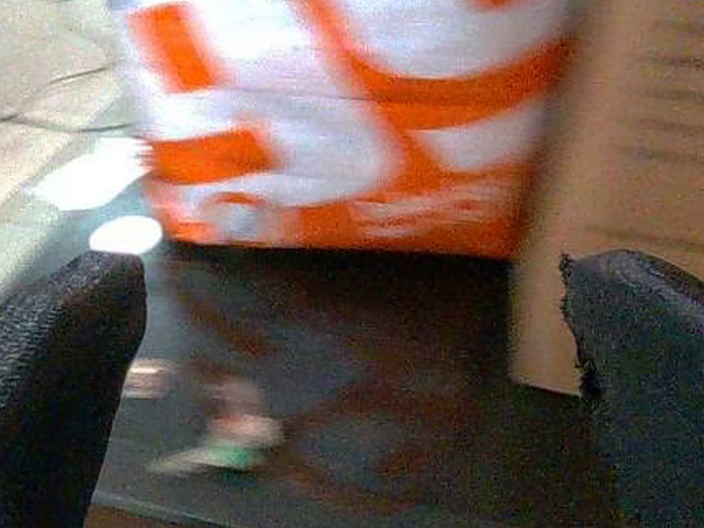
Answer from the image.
Of pixel 627,25 and pixel 158,467, which one is farther from the camera?
Pixel 158,467.
How far from the camera would you say pixel 236,413 is? I need it in cm.
Around 38.4cm.
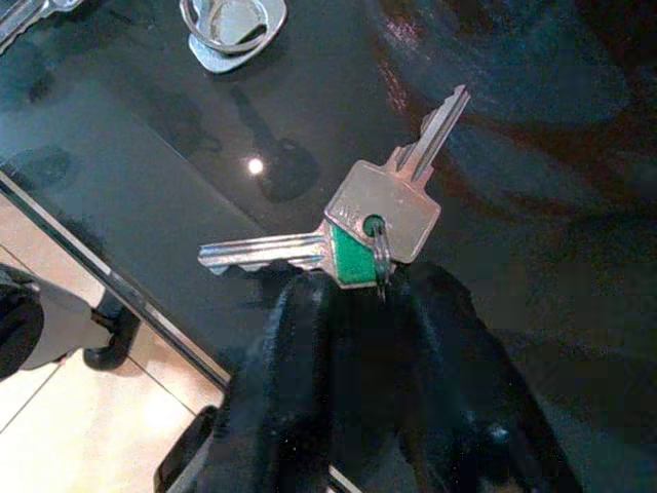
Of pixel 350,245 and pixel 126,112, which one is farther from the camera?
Pixel 126,112.
How far from the camera would you say pixel 267,115 is? I need it in cm.
Around 13.5cm.
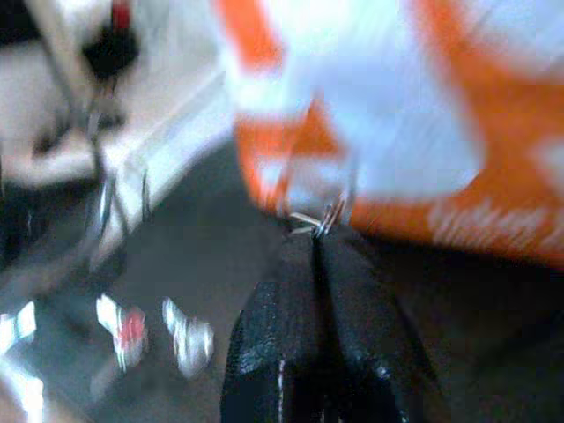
Of pixel 197,239 and pixel 135,368, which one is farther from the camera?
Pixel 197,239.
How far from the camera would you say pixel 145,198 is? I need it in cm.
Around 33.9cm.
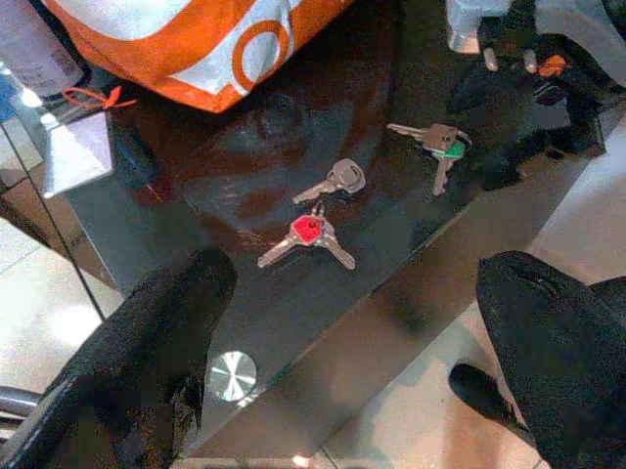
Of pixel 506,344 and pixel 108,287, which one is farther from the camera?
Pixel 108,287.
How far from the camera would you say pixel 284,254 is? I need it in cm.
Around 27.2cm.
